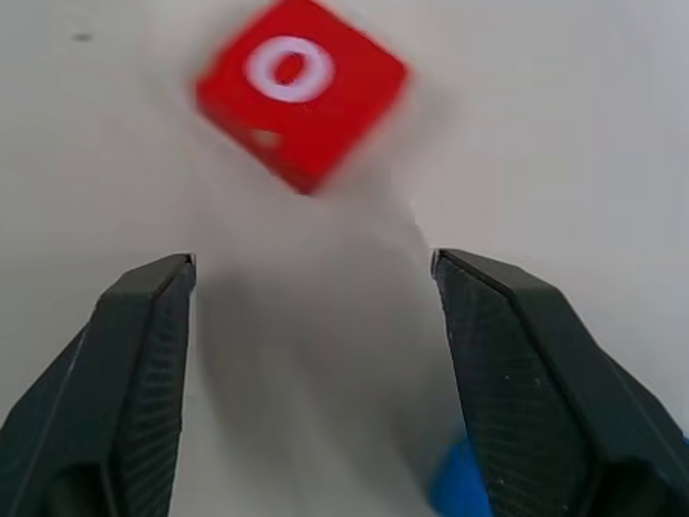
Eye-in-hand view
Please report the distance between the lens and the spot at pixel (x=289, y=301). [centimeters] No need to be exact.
Around 12 centimeters.

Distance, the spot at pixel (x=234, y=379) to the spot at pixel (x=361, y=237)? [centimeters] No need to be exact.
Around 4 centimeters.

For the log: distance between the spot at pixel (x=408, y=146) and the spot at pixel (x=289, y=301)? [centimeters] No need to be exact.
Around 4 centimeters.

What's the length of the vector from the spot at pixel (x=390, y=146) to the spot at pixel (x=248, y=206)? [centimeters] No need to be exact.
Around 3 centimeters.

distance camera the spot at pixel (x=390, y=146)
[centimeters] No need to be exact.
Around 13 centimeters.

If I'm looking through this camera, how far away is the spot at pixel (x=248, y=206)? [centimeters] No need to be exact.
Around 12 centimeters.

